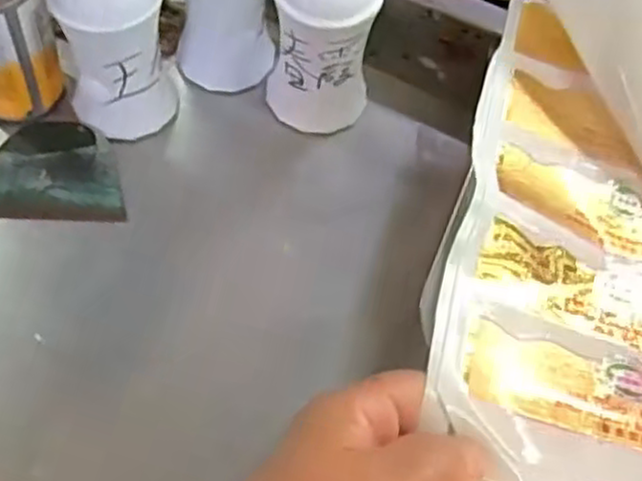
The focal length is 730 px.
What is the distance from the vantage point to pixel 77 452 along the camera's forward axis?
47.3cm

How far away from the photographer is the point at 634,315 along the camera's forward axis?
0.323 metres

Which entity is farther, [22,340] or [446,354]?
[22,340]

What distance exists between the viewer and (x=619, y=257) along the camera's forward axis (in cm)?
34.2

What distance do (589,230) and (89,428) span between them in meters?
0.336

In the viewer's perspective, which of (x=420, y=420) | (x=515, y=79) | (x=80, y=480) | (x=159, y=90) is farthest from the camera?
(x=80, y=480)

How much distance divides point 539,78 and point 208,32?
0.182 metres

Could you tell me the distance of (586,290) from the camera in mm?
326

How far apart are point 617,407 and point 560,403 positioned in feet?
0.078

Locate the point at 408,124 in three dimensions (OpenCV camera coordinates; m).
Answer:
(0.051, -0.068, 0.429)

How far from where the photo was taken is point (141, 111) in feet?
1.352

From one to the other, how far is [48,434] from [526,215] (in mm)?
324

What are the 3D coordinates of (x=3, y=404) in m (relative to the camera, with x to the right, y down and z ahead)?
(-0.193, 0.099, 0.434)

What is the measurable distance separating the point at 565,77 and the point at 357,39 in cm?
10.9

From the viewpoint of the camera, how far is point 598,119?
1.238 ft

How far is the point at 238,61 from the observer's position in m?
0.424

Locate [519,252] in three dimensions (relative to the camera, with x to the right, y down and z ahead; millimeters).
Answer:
(87, 5, 325)

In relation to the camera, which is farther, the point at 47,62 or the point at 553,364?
the point at 47,62

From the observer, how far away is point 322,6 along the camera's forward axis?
0.360 meters

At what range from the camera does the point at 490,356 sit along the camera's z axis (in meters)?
0.292

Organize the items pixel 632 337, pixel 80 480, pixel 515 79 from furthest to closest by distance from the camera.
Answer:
pixel 80 480 > pixel 515 79 > pixel 632 337

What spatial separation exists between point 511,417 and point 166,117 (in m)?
0.259

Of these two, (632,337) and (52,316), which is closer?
(632,337)
